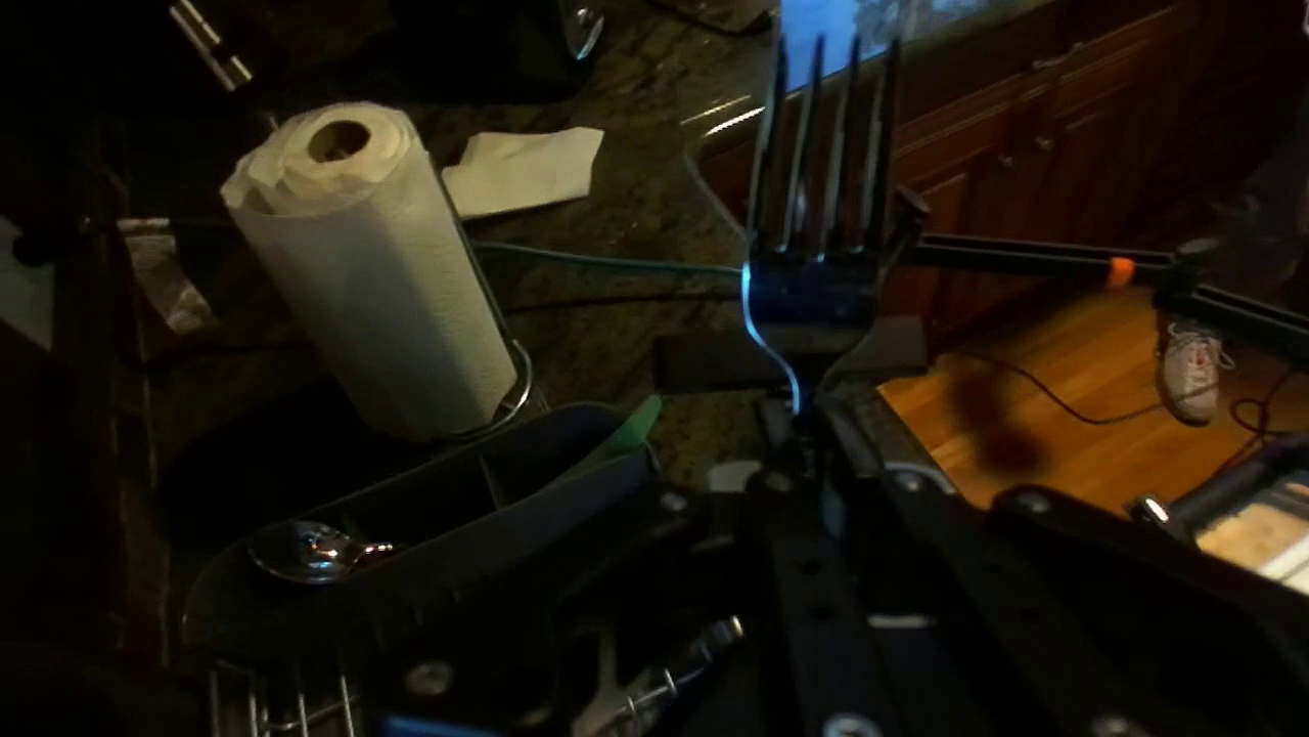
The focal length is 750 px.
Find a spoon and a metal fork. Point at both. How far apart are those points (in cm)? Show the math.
Spoon: pixel (307, 553), depth ≈ 45.7 cm
Metal fork: pixel (816, 293), depth ≈ 15.1 cm
Difference in the image plane ≈ 27.7 cm
Depth difference = 45.7 − 15.1 = 30.6 cm
Total distance = √(difference in the image plane² + depth difference²) = √(27.7² + 30.6²) = 41.3 cm
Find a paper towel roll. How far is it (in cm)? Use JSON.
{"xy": [379, 275], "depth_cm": 51.4}
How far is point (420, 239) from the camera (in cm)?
51.9
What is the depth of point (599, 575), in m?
0.101
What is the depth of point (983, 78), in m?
1.044
